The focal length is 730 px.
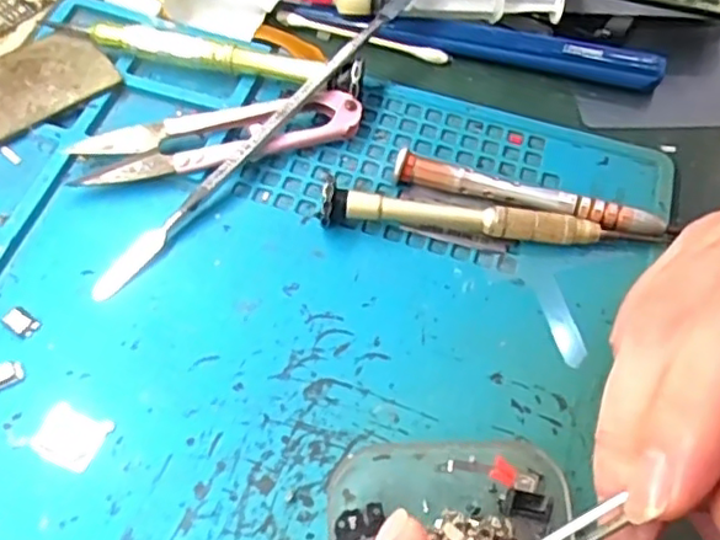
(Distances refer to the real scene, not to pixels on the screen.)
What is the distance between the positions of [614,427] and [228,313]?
124 millimetres

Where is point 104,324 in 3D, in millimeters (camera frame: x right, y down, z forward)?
(-80, 17, 230)

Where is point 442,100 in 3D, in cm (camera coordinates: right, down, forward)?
(3.2, -6.5, 28.0)

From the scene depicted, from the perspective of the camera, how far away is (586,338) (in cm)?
23.4

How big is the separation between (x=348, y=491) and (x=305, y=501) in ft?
0.045

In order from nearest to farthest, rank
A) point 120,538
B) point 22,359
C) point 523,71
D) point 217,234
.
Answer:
point 120,538 → point 22,359 → point 217,234 → point 523,71

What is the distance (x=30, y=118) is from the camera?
26.1cm

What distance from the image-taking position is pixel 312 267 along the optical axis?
9.57 inches

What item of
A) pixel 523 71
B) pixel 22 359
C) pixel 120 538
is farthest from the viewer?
pixel 523 71

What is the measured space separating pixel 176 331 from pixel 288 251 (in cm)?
4.5

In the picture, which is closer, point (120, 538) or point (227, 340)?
point (120, 538)

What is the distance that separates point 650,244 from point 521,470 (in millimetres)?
96

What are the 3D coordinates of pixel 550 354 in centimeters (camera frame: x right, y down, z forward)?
(6.0, 2.7, 23.1)

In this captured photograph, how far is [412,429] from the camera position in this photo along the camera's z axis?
21.7 cm

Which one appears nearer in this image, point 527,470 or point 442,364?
point 527,470

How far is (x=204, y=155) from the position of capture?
0.253m

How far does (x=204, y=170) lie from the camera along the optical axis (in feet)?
0.836

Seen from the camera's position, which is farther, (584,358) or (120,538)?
(584,358)

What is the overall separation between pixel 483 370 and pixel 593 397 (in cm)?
3.4

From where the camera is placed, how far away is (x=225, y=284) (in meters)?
0.237

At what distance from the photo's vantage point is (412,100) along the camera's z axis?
0.281m

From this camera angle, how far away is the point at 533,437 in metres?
0.218

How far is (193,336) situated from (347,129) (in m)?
0.093
